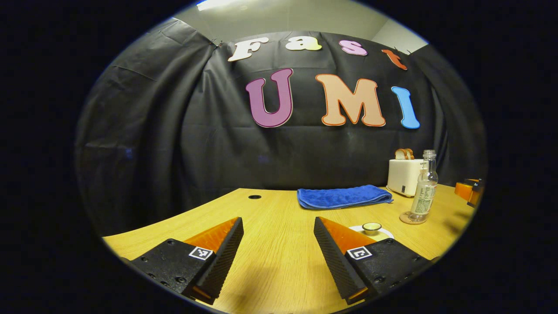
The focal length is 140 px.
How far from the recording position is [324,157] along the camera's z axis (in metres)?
0.651

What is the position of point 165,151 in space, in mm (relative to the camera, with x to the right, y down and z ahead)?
(-552, -46, 522)

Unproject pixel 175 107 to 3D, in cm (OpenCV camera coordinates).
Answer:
(-53.8, -31.3, 54.2)

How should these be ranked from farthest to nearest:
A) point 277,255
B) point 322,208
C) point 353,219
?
1. point 322,208
2. point 353,219
3. point 277,255

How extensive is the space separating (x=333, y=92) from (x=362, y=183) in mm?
558

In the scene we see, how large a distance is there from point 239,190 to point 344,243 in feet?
2.224

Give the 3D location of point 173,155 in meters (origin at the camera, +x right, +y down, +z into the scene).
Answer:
(-0.536, -0.030, 0.573)

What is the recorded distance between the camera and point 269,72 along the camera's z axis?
0.663m

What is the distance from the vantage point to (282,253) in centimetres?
19.7

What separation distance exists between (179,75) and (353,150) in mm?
1075

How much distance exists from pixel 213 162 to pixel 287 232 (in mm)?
598

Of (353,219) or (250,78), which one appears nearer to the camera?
(353,219)

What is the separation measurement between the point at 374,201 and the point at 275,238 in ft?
1.206

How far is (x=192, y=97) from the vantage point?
620 millimetres

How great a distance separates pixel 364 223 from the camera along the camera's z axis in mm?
272

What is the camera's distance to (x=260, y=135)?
27.61 inches

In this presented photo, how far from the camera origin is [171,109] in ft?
1.711

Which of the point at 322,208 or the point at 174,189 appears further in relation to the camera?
the point at 174,189

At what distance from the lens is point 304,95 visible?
2.078ft

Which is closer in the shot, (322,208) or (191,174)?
(322,208)

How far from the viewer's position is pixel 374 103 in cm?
56.1

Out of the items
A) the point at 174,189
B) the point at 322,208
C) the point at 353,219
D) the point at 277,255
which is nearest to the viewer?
the point at 277,255

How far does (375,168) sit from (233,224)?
2.403ft
